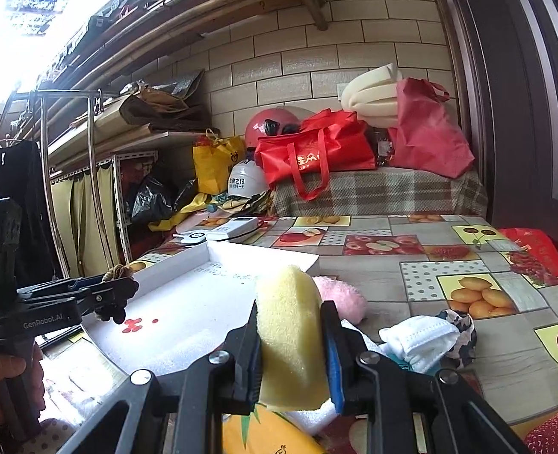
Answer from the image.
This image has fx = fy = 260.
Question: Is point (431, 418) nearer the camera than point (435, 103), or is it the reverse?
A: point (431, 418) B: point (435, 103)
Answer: A

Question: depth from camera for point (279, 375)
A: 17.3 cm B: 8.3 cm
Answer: B

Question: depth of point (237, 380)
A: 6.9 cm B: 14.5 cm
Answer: A

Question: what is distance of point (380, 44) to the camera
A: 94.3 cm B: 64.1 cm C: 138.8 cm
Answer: A

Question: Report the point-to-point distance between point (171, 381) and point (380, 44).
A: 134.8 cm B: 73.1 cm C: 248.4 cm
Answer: A

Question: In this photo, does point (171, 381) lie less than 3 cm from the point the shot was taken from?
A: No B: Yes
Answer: A

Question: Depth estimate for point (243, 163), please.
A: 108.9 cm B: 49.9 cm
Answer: A

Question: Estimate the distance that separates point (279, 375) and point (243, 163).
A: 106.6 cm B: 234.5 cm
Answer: A

